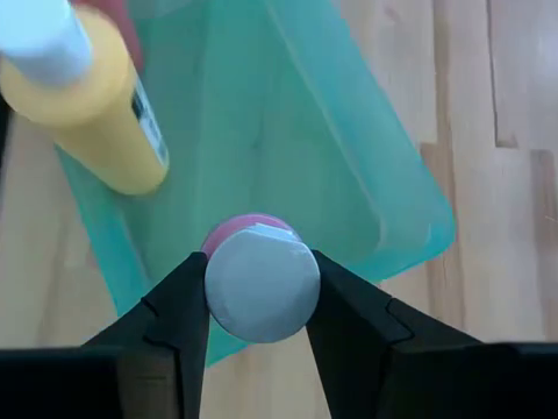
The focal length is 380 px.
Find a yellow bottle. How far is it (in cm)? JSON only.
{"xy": [68, 77], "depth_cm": 13.7}
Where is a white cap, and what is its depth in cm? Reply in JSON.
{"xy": [31, 28], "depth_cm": 11.7}
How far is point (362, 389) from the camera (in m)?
0.069
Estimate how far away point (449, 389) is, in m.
0.046
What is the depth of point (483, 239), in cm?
26.8
